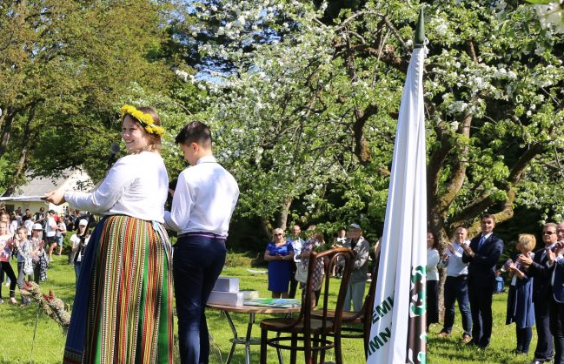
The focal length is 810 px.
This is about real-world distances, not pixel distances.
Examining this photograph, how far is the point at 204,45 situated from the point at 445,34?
3.53m

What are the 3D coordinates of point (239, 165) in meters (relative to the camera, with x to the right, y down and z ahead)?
(-0.61, -0.24, 11.53)

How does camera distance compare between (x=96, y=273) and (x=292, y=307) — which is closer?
(x=96, y=273)

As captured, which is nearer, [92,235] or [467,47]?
[92,235]

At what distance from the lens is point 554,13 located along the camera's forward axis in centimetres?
207

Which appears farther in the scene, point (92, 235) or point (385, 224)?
point (92, 235)

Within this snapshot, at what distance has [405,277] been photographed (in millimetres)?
3611

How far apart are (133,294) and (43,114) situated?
91.2 ft

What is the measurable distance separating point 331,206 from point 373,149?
5.01ft

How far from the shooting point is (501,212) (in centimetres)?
1345

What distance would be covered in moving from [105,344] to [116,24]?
25.6 metres

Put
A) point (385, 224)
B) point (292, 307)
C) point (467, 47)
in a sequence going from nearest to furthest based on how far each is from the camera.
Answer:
point (385, 224) → point (292, 307) → point (467, 47)

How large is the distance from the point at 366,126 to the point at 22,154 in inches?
914

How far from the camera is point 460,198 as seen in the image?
14.3 m

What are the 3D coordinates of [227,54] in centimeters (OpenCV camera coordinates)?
(-86, -200, 1268)

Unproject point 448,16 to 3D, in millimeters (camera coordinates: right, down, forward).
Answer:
(2622, -2606, 12818)

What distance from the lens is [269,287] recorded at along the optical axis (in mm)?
13692

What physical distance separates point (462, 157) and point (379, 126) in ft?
5.62

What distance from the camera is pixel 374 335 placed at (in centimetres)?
370

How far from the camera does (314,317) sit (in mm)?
5621

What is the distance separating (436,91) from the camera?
10.7m

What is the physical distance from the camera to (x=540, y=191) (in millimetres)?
13714

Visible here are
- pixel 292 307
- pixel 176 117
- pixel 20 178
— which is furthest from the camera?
pixel 20 178
